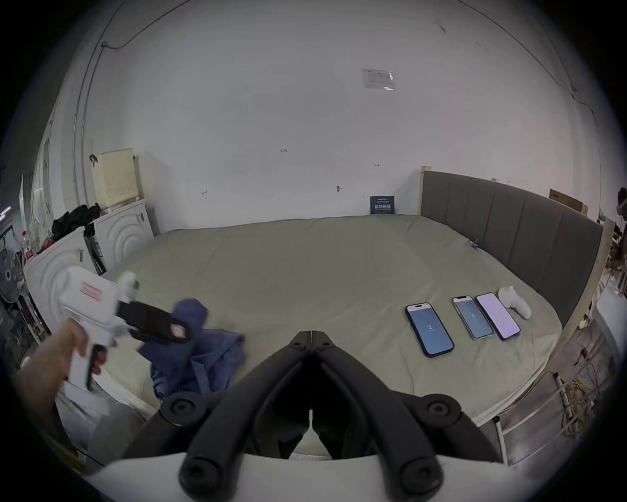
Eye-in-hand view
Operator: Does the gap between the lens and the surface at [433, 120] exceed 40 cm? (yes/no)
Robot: yes
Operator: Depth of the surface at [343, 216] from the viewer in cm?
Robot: That's 118 cm.
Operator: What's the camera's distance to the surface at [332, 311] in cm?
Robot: 43 cm, roughly.
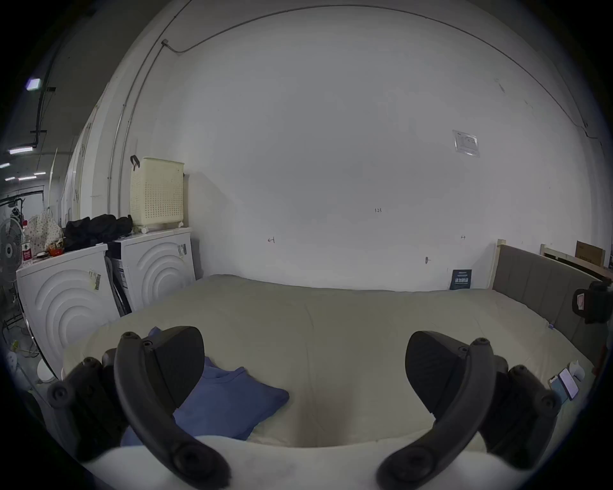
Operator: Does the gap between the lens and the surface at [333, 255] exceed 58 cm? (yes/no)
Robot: yes
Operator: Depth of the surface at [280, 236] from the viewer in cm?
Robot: That's 110 cm.
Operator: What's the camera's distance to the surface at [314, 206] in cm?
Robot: 103 cm, roughly.
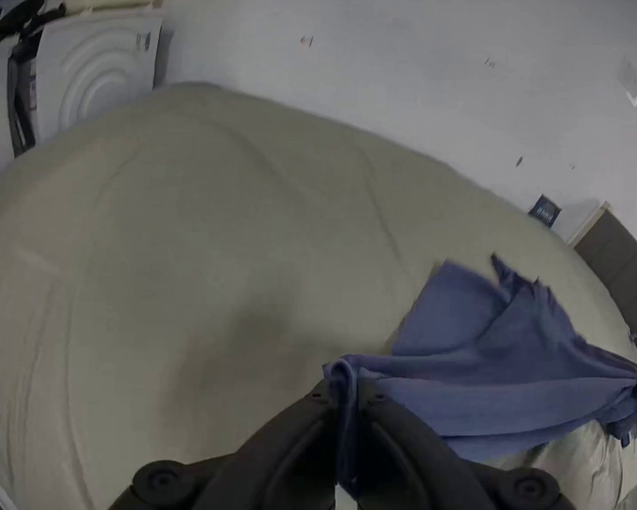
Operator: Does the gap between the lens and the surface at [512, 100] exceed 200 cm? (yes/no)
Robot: no
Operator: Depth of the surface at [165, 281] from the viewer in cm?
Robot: That's 21 cm.
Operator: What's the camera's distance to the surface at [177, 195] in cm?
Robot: 30 cm, roughly.
